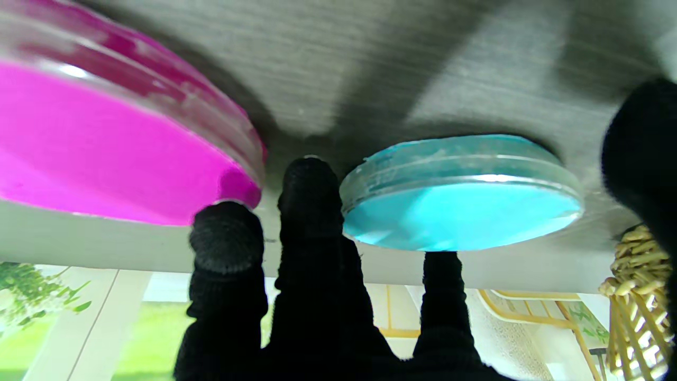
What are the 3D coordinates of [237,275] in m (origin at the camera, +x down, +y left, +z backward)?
(0.026, 0.032, -0.085)

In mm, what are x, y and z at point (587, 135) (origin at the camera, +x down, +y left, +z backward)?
(-16, -72, -85)

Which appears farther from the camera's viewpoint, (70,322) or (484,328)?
(484,328)

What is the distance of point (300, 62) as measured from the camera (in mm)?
63

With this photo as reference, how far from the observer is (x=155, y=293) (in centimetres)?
39.6

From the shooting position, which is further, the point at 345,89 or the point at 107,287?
the point at 107,287

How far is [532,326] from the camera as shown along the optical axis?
497 mm

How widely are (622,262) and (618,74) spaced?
173mm

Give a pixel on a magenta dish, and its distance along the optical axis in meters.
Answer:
(106, 143), 0.063 meters

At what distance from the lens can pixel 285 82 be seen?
0.223 feet

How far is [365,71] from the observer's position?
6.4cm

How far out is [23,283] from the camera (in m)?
0.37

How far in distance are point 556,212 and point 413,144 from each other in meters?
0.06

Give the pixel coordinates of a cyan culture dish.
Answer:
(460, 201)

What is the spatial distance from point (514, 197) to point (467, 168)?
2.0 cm

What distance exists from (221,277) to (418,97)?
0.241ft

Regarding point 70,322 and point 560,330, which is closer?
point 70,322

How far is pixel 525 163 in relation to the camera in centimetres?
8.1

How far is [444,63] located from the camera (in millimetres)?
62
